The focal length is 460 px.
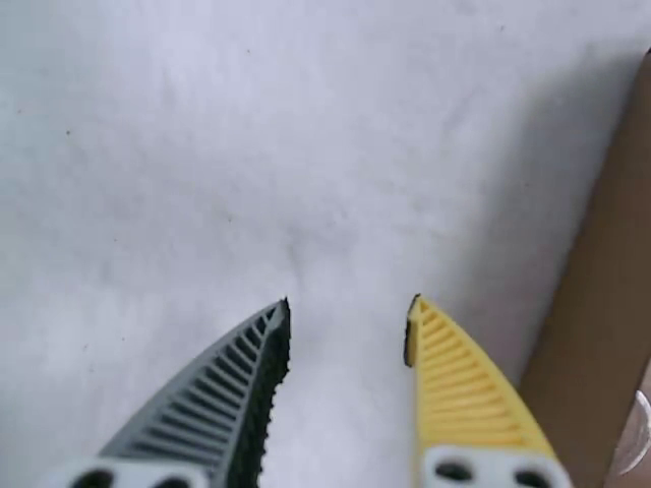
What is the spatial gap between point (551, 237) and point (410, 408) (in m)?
0.074

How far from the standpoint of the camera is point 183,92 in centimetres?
14.8

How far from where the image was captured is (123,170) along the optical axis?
0.149 meters

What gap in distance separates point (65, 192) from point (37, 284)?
0.104ft

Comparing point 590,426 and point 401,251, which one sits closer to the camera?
point 590,426

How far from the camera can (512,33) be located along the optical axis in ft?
0.483

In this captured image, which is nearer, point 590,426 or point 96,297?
point 590,426

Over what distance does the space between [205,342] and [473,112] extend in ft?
0.379

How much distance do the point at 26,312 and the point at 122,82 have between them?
3.20 inches

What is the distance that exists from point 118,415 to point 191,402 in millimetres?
81

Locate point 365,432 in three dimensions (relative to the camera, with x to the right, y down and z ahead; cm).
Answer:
(1.4, 6.3, 15.6)

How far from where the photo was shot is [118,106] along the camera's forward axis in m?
0.148

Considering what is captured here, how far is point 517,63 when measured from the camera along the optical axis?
0.485 feet

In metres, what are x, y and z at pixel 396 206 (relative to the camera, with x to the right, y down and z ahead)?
(0.023, -0.013, 0.151)

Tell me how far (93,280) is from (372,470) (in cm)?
11.3

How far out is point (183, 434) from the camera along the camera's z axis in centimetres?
8.1

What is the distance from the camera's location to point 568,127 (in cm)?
14.9

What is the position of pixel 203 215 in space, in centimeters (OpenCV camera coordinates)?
(-4.0, -1.0, 15.0)

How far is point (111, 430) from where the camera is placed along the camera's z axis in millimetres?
154

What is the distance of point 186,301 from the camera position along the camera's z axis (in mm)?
152

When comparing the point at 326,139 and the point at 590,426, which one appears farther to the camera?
the point at 326,139
